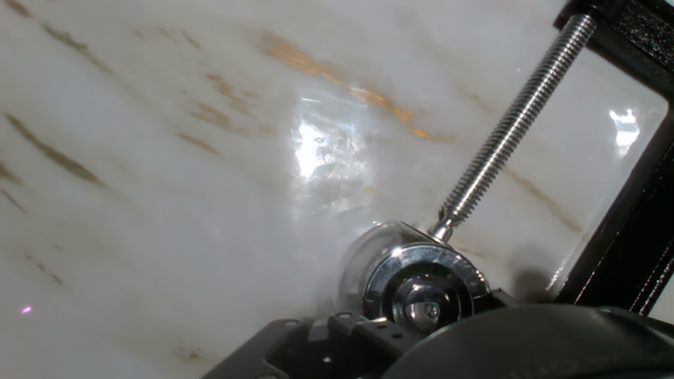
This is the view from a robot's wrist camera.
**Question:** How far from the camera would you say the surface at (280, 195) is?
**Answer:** about 11.2 inches

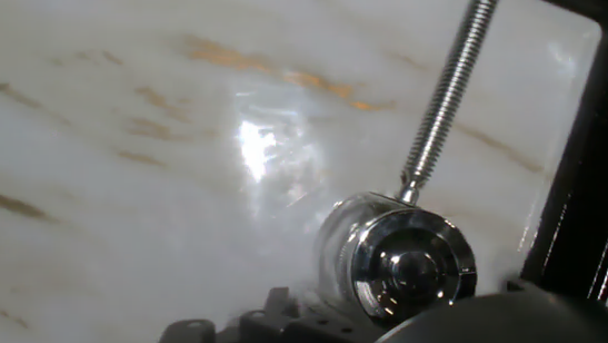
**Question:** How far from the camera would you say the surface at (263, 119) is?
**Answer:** about 11.7 inches

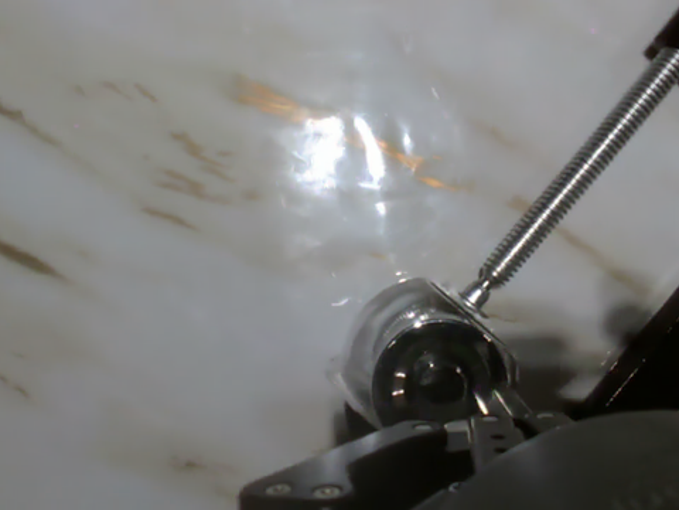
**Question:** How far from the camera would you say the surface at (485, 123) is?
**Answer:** about 12.5 inches

